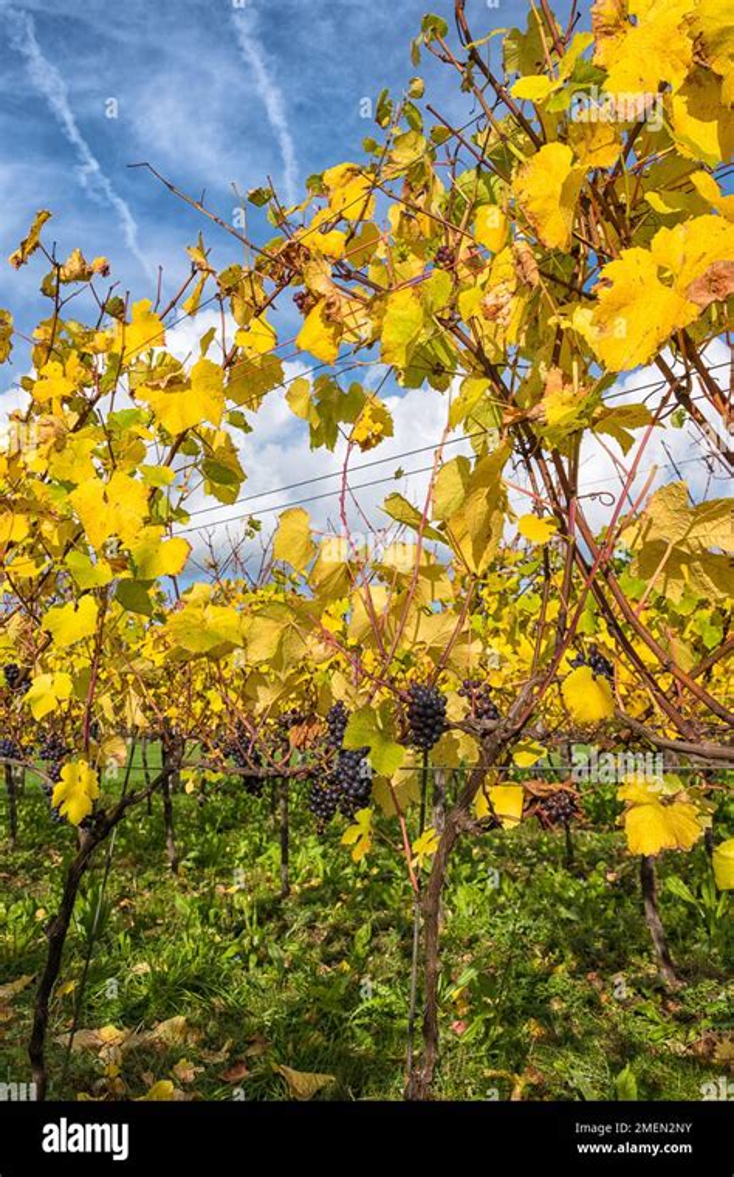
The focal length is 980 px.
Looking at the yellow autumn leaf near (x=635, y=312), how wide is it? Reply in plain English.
The yellow autumn leaf near (x=635, y=312) measures 10.8 cm across.

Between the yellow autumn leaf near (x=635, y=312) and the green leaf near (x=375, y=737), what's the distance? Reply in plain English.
A string stretched from the yellow autumn leaf near (x=635, y=312) to the green leaf near (x=375, y=737) would measure 68.7 cm.

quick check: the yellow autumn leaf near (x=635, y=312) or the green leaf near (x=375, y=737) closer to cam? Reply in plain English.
Depth-wise, of the yellow autumn leaf near (x=635, y=312) and the green leaf near (x=375, y=737), the nearer is the yellow autumn leaf.

